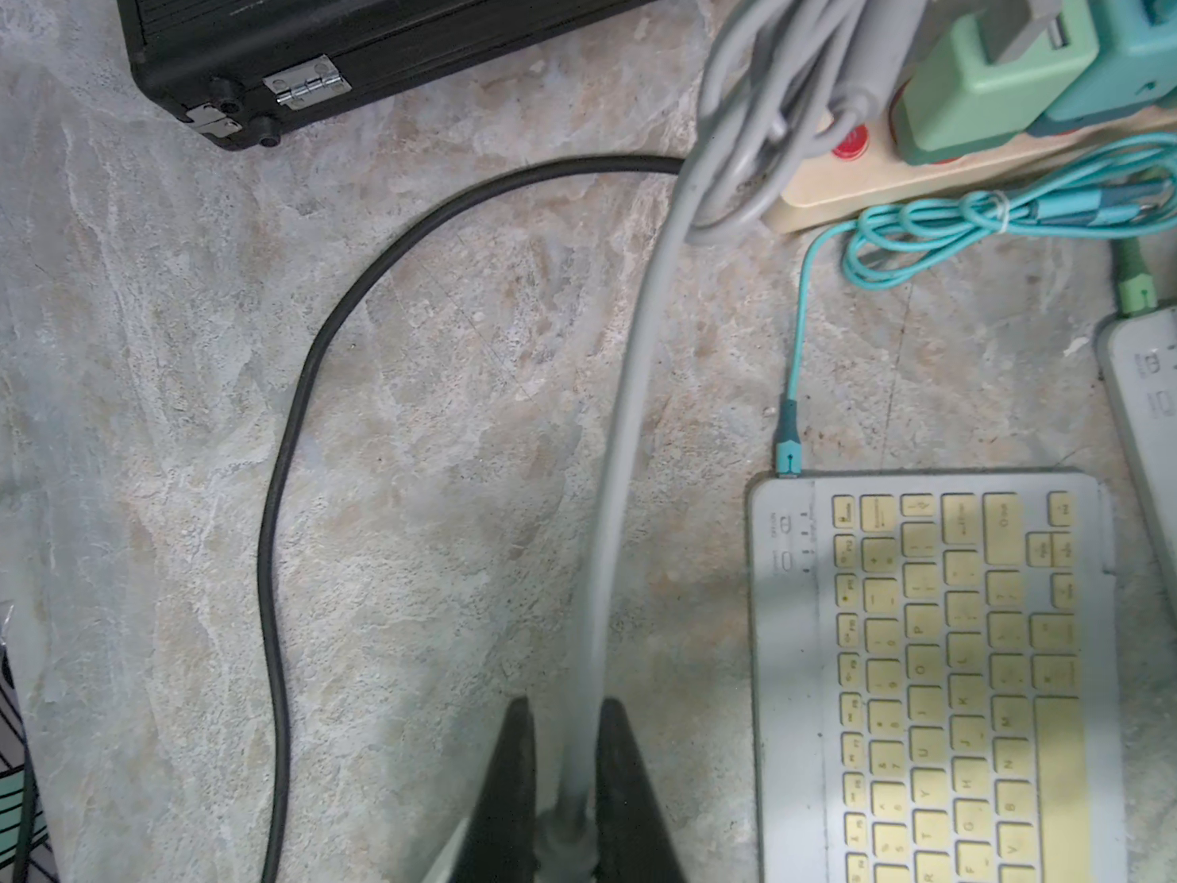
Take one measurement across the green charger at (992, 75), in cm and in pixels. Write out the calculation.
True size ≈ 4.7 cm
Edges: (976, 14), (1010, 138)
Apparent size = √((1010 - 976)² + (138 - 14)²) = 129 px
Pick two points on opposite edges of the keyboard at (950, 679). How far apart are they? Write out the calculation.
True size ≈ 15.2 cm
Edges: (755, 686), (1115, 674)
Apparent size = √((1115 - 755)² + (686 - 674)²) = 360 px
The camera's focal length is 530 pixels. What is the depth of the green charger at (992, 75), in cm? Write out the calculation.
Depth = focal length · true size / apparent size = 530 · 4.7 / 129 = 19.3 cm
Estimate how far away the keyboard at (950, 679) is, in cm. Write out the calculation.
Depth = focal length · true size / apparent size = 530 · 15.2 / 360 = 22.4 cm
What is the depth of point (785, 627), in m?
0.248
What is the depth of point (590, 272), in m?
0.269
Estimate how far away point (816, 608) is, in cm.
24.7
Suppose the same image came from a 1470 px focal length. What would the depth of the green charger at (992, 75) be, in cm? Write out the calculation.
Depth = focal length · true size / apparent size = 1470 · 4.7 / 129 = 53.6 cm
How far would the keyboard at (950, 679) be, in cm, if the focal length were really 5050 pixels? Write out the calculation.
Depth = focal length · true size / apparent size = 5050 · 15.2 / 360 = 213.2 cm
